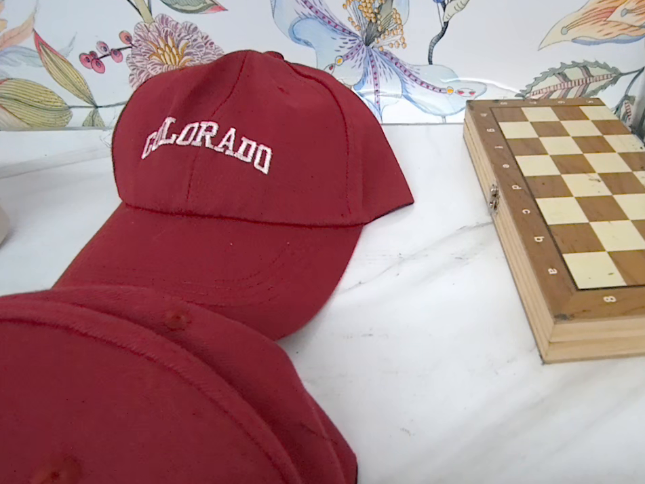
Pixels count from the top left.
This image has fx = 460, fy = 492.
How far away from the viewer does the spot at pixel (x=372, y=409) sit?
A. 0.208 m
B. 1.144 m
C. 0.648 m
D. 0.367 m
A. 0.208 m
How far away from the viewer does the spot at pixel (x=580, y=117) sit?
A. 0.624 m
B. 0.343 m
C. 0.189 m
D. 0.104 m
B. 0.343 m
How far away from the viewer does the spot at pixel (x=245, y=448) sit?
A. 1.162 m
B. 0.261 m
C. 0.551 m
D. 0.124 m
D. 0.124 m
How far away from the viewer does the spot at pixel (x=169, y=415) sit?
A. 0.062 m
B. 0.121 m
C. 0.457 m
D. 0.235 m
B. 0.121 m
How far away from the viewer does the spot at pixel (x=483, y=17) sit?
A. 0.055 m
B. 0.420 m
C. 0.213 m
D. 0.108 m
B. 0.420 m
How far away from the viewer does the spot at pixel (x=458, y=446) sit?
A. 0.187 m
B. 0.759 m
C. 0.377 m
A. 0.187 m
